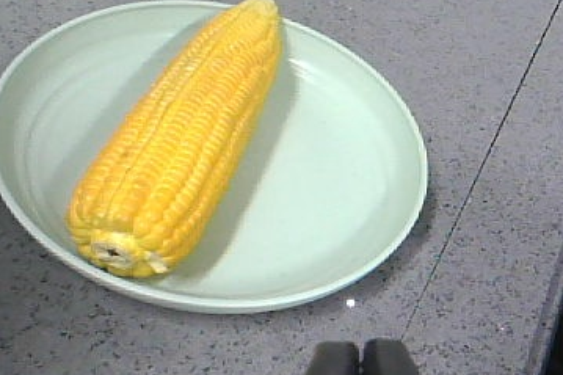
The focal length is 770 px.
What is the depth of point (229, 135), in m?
0.333
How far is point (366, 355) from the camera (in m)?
0.110
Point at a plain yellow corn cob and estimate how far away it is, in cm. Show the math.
Pixel: (146, 198)
Edges: (138, 102), (236, 167)
Span in the image = √((236 - 138)² + (167 - 102)²) = 118 px
Actual span ≈ 4.9 cm
Distance = focal length × actual span / span in the image = 770 × 4.9 / 118 = 32.0 cm
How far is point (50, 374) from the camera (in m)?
0.273
